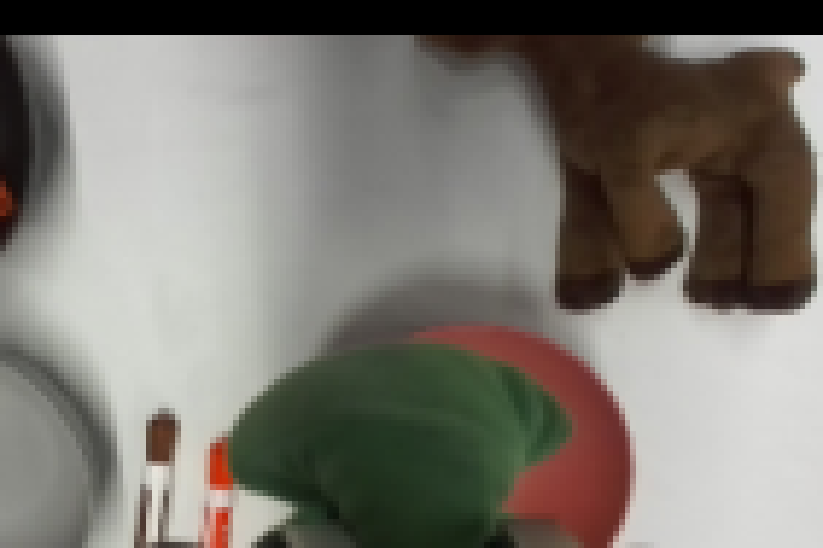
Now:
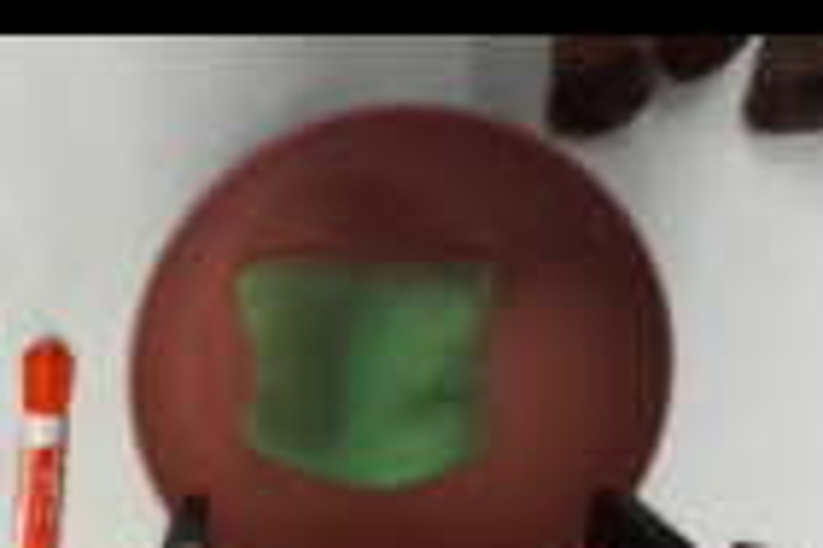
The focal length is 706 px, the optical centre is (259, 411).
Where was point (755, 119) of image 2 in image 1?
[692, 294]
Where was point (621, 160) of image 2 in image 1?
[604, 320]
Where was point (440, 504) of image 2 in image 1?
hidden
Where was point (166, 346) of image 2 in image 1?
hidden
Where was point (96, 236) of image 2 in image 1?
[257, 373]
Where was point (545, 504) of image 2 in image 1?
hidden
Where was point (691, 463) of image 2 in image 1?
[656, 510]
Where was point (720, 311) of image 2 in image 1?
[672, 413]
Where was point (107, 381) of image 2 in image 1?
hidden
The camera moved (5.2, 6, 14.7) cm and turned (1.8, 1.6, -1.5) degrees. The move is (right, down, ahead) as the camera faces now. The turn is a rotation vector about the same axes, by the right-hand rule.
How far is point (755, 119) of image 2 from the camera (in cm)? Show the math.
In image 1: (692, 294)
Lens distortion: small
With the camera's turn undone = (692, 294) rotated by (-1.8, -1.6, 1.5) degrees = (666, 329)
Parallax in y = 329 - 119 = 210 px
Pixels from centre = 329 - 411 = -82 px
Depth = (focal length * move down - pixels from centre * move ahead) / parallax = (706 * 6 - (-82) * 14.7) / 210 = (4236 - (-1205.4)) / 210 = 5441.4 / 210 = 25.9 cm
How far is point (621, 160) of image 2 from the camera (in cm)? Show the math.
In image 1: (604, 320)
Lens distortion: small
With the camera's turn undone = (604, 320) rotated by (-1.8, -1.6, 1.5) degrees = (581, 352)
Parallax in y = 352 - 160 = 192 px
Pixels from centre = 352 - 411 = -59 px
Depth = (focal length * move down - pixels from centre * move ahead) / parallax = (706 * 6 - (-59) * 14.7) / 192 = (4236 - (-867.3)) / 192 = 5103.3 / 192 = 26.6 cm
